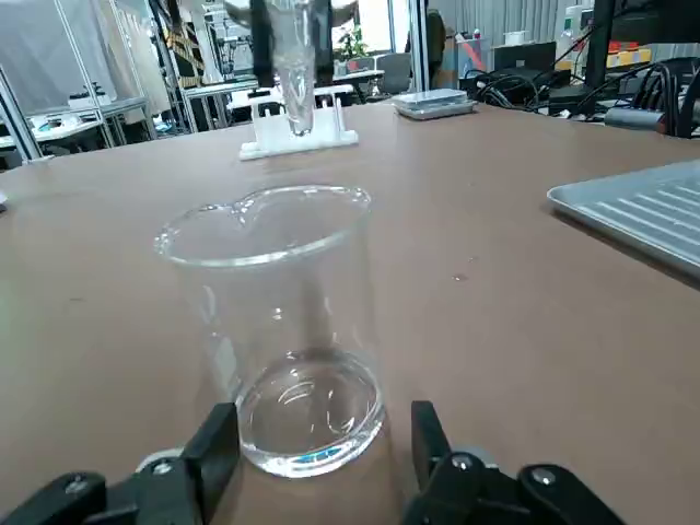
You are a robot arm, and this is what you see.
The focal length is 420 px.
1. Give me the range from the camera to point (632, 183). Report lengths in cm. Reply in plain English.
The depth is 38.3 centimeters.
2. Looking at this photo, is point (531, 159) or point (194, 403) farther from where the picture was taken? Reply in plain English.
Point (531, 159) is more distant.
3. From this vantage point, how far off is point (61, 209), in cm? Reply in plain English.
Depth: 62.0 centimeters.
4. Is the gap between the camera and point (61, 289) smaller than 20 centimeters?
no
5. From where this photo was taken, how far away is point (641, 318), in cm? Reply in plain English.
That's 22.7 centimeters.
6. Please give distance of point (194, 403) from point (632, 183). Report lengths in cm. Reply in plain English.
About 40.3 centimeters, straight-line.
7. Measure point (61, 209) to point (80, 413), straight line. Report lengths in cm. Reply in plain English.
52.1 centimeters or so.
